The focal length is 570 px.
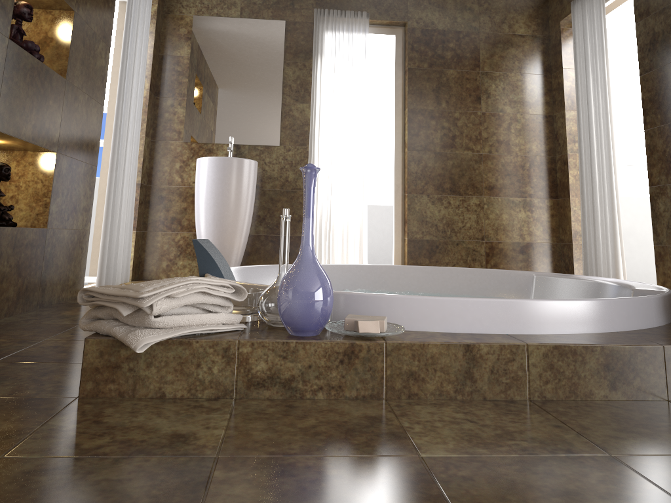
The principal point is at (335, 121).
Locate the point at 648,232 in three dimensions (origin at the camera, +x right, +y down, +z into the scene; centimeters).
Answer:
(236, 83, 426)

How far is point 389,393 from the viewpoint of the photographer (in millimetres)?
1273

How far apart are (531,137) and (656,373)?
360cm

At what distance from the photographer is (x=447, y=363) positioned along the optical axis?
4.26 feet

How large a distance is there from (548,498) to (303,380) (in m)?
0.60

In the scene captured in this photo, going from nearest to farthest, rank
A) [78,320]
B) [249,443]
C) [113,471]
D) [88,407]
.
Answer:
[113,471] < [249,443] < [88,407] < [78,320]

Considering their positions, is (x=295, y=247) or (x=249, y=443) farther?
(x=295, y=247)

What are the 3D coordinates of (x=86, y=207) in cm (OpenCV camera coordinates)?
(-137, 47, 311)

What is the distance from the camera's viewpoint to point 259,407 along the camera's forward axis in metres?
1.18

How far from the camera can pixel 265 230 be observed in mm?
4446

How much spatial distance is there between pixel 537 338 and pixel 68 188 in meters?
2.36

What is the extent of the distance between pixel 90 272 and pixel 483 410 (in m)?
3.54

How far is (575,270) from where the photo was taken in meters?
4.39

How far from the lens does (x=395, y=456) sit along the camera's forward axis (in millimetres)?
942

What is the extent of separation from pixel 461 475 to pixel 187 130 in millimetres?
3951

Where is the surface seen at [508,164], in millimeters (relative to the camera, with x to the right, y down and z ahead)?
(1439, 362, 4721)

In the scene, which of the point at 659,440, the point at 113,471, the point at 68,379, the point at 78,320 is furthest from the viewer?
the point at 78,320

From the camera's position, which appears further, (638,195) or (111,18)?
(638,195)

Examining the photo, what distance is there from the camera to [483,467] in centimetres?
90

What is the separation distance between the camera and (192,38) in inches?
185

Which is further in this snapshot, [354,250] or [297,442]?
[354,250]

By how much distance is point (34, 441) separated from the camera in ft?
3.15

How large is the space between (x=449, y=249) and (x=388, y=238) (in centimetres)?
258
